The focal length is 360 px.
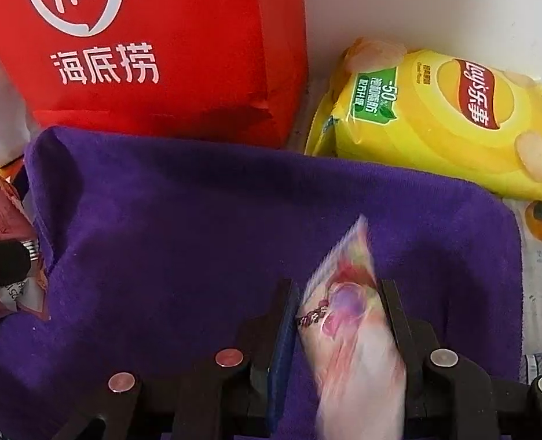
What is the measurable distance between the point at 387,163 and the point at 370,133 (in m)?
0.021

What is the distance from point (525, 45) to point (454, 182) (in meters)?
0.158

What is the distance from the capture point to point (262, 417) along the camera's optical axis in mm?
67

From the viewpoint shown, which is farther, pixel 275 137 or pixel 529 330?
pixel 275 137

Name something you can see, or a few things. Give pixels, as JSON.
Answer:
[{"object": "blurred cartoon-print snack pouch", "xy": [359, 361]}]

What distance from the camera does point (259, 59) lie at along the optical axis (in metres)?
0.166

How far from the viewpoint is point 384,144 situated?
7.86 inches

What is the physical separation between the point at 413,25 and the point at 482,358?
23.6 centimetres

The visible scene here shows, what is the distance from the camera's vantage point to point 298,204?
21.3 cm

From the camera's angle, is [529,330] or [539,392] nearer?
[539,392]

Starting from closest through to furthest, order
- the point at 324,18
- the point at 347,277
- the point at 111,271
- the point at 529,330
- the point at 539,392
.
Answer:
1. the point at 539,392
2. the point at 347,277
3. the point at 529,330
4. the point at 111,271
5. the point at 324,18

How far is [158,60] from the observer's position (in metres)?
0.179

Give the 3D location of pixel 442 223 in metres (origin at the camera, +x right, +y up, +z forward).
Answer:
(0.094, -0.003, 0.181)

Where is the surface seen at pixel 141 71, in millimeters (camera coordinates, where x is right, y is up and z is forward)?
(-80, 85, 189)

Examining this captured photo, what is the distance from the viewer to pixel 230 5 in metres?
0.142

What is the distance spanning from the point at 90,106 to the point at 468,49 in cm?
29.5

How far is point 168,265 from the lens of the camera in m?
0.211

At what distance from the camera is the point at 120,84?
20.2 cm
